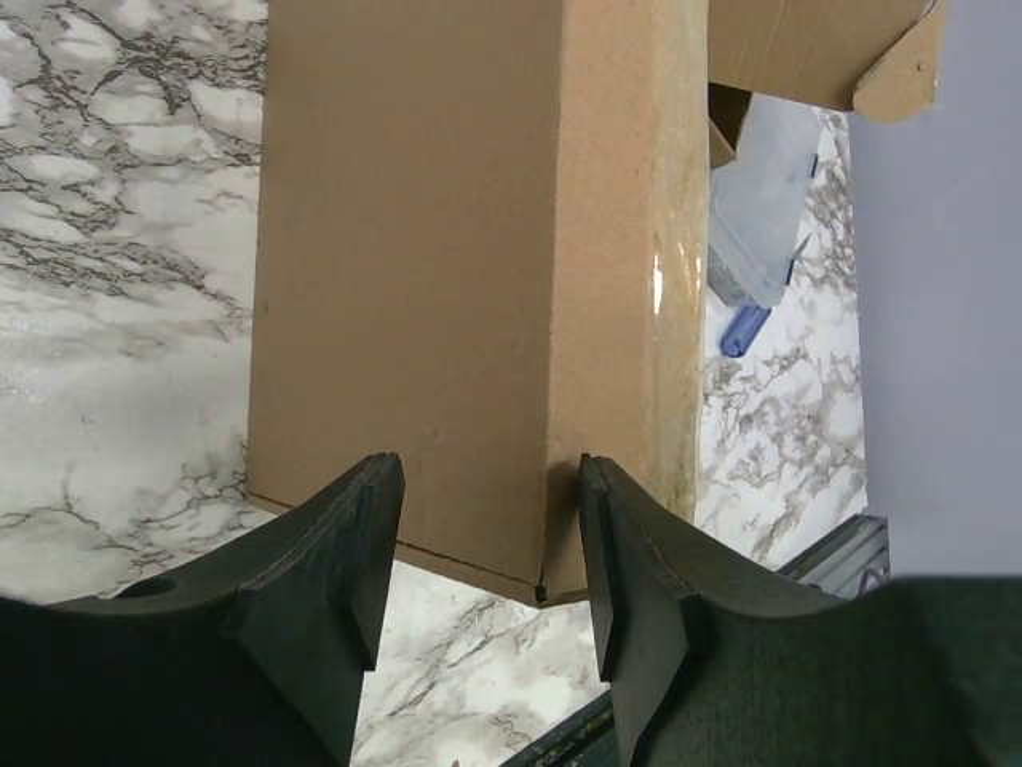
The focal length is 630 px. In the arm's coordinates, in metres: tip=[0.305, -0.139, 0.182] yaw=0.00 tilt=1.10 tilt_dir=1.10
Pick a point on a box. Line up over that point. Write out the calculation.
Box: pixel (484, 200)
Spot straight below the gripper: (304, 453)
Error right in the picture ≈ 0.007 m
Error up in the picture ≈ 0.069 m
Picture right, in the arm's axes = (cos(yaw), sin(yaw)) = (cos(0.00), sin(0.00)) = (1.000, 0.000)
Picture up, in the arm's axes = (-sin(yaw), cos(yaw)) = (0.000, 1.000)
Move = error right × picture right + error up × picture up = 0.007 × (1.000, 0.000) + 0.069 × (0.000, 1.000) = (0.007, 0.069) m
Target = tip + move = (0.305, -0.139) + (0.007, 0.069) = (0.312, -0.070) m
Length of the move = √(0.007² + 0.069²) = 0.069 m
Already lined up (within 0.02 m)? 0.069 ≥ 0.02, so no
